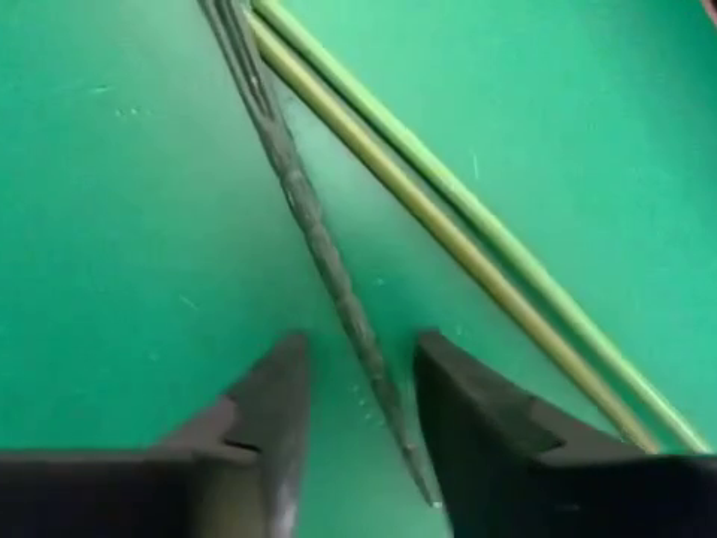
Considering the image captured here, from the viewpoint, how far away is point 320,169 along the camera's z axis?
0.098 m

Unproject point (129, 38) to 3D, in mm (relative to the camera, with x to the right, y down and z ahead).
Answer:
(-46, -46, 93)

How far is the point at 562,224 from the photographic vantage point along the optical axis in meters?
0.099

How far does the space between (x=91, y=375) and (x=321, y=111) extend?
0.246ft

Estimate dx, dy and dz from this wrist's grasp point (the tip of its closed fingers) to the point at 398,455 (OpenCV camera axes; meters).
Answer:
(0.007, 0.021, -0.004)

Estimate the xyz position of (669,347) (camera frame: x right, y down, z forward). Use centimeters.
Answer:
(6.2, 1.6, 10.2)

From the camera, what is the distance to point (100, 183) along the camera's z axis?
9.6cm

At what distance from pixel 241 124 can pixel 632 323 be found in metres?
0.088

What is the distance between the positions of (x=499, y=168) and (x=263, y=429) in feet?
0.219

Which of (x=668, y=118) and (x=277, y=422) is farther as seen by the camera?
(x=668, y=118)

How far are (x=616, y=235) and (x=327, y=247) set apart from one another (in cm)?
5.7

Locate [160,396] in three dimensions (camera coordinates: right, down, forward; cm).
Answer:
(-4.3, 2.8, 10.2)

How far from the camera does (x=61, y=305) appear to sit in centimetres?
9.9

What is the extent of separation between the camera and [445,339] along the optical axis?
99 millimetres

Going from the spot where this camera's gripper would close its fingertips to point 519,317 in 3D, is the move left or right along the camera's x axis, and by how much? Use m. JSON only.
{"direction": "right", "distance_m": 0.031}

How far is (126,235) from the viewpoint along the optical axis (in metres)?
0.098

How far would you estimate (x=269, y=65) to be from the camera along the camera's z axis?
0.095 m

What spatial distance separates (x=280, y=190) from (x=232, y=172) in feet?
0.034

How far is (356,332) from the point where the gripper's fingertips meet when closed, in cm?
1.1

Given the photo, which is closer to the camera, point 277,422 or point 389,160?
point 277,422

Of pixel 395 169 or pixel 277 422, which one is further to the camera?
pixel 395 169

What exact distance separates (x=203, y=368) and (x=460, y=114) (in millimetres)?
74

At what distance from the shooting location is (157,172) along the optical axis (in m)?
0.097

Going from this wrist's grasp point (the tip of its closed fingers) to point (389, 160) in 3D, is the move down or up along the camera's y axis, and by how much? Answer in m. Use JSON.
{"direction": "up", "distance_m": 0.041}

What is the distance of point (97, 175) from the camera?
0.316 feet
